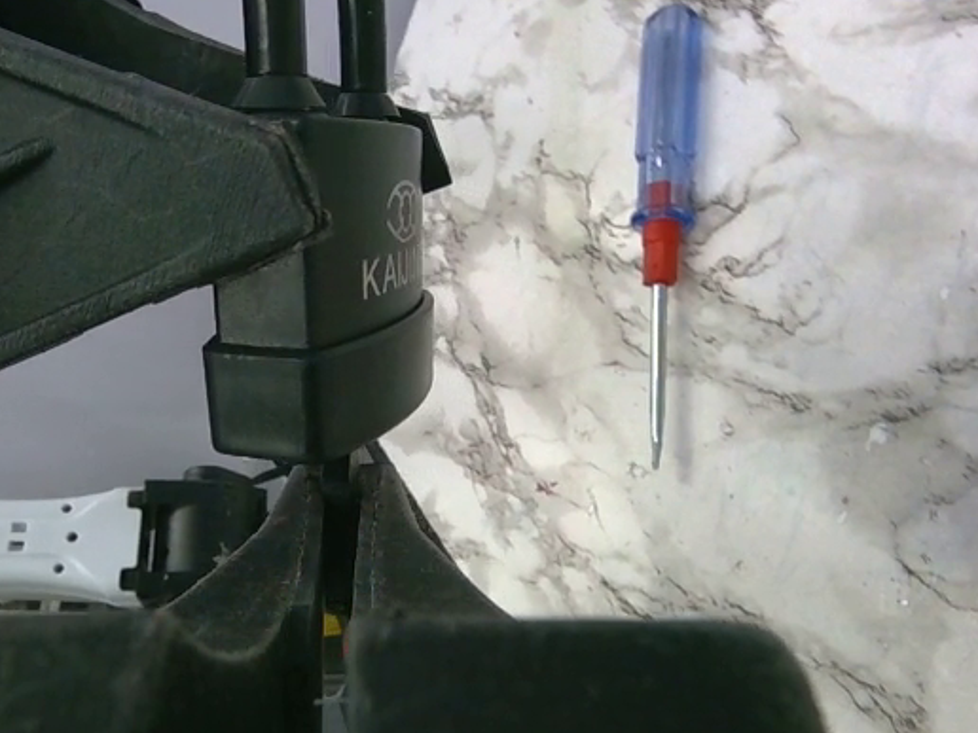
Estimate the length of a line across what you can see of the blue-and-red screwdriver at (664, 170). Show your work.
True span ≈ 18.2 cm
Opposite edges: (650, 443), (673, 5)
Span in the image = sqrt((673 - 650)^2 + (443 - 5)^2) = 439 px
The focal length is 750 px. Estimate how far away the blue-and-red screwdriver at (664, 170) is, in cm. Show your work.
Depth = focal length * true span / span in the image = 750 * 18.2 / 439 = 31.1 cm
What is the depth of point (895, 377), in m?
0.220
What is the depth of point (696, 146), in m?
0.300
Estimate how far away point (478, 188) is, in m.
0.452
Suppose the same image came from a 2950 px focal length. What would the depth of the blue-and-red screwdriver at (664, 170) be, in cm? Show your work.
Depth = focal length * true span / span in the image = 2950 * 18.2 / 439 = 122.3 cm
